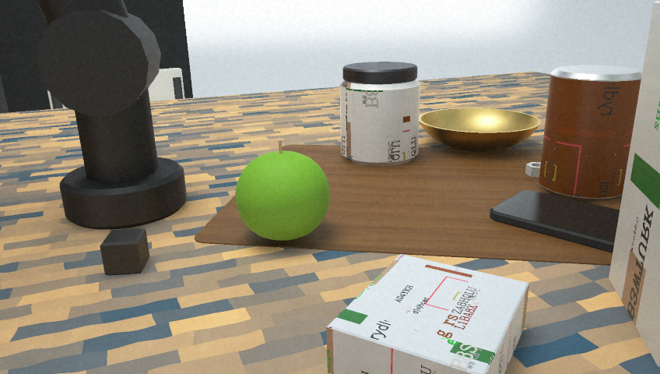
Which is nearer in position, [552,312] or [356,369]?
[356,369]

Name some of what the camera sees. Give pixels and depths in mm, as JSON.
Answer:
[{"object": "bowl", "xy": [479, 123], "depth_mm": 708}, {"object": "jar", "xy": [380, 113], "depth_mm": 562}, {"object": "block", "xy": [124, 252], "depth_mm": 360}, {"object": "can", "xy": [588, 131], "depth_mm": 451}]

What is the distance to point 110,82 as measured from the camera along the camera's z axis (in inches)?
16.11

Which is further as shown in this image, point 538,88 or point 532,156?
point 538,88

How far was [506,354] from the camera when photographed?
0.839ft

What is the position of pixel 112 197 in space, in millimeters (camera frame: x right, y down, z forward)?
(-173, 8, 428)

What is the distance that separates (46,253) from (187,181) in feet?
0.583

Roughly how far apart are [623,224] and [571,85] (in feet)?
0.557

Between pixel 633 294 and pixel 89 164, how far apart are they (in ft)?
1.325

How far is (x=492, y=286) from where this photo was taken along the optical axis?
11.17 inches

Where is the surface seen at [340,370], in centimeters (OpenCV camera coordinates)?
(0.5, 8.8, 25.7)

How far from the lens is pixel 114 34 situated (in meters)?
0.399

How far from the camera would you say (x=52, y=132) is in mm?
791

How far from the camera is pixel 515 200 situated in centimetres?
45.6

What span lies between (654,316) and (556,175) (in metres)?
0.226

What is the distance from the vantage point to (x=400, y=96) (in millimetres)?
560

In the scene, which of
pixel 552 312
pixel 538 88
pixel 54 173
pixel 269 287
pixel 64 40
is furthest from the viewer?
pixel 538 88

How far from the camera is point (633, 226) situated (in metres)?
0.304
